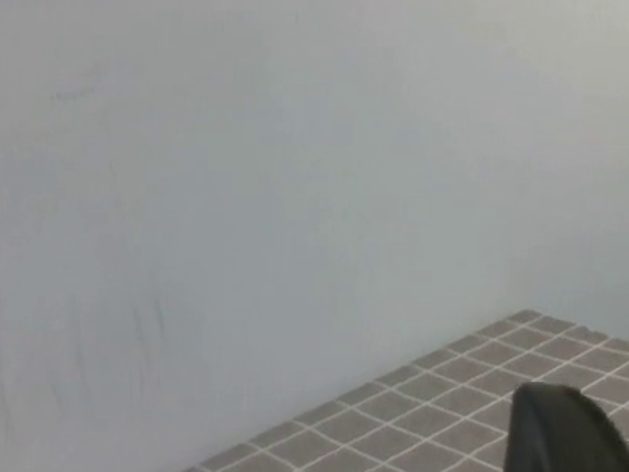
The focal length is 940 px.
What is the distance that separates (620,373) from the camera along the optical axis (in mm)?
809

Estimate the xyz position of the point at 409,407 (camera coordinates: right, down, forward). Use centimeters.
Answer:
(7.7, 14.1, 77.0)

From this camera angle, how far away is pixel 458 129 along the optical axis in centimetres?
83.6

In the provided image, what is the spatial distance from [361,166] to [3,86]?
0.306 meters

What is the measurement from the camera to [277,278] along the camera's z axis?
2.366 ft

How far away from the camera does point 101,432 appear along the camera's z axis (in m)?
0.638

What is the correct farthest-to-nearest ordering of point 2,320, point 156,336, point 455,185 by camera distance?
point 455,185
point 156,336
point 2,320

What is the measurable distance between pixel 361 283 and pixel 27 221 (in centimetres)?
30.6

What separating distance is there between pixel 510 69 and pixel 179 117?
1.182 feet

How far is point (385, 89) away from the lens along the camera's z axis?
2.516ft

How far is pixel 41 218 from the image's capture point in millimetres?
581

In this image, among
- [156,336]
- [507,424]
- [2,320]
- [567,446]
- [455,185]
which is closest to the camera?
[567,446]

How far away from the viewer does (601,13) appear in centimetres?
94.6

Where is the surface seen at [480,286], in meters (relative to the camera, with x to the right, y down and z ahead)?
(0.157, 0.048, 0.896)

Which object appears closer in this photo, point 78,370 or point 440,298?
point 78,370

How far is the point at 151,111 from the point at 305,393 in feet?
0.899

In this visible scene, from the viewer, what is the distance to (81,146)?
0.592 metres

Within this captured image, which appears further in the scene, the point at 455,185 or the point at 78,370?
the point at 455,185

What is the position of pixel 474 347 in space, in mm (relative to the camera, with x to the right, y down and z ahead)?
(149, 104, 883)

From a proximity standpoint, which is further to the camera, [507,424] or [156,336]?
[507,424]

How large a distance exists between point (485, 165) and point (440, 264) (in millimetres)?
101

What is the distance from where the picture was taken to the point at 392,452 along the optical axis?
700 millimetres

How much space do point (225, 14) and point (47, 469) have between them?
33.1 cm
